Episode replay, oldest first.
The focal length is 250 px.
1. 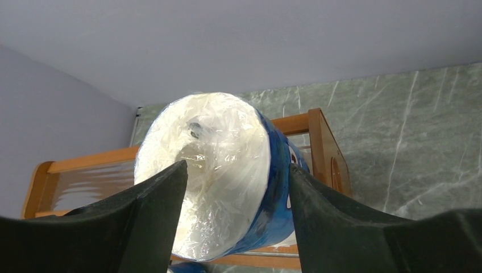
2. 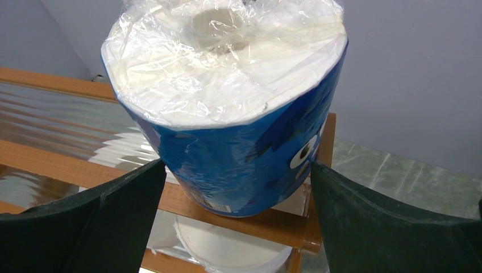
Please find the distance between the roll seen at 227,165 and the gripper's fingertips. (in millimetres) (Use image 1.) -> 5
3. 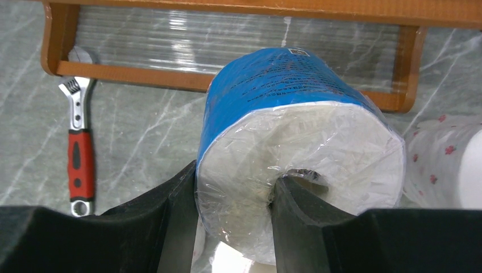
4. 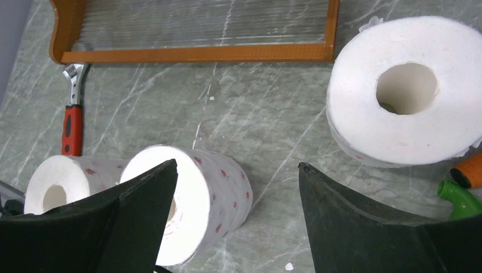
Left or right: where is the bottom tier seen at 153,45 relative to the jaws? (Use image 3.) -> left
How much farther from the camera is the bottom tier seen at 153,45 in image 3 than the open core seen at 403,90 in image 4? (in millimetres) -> 160
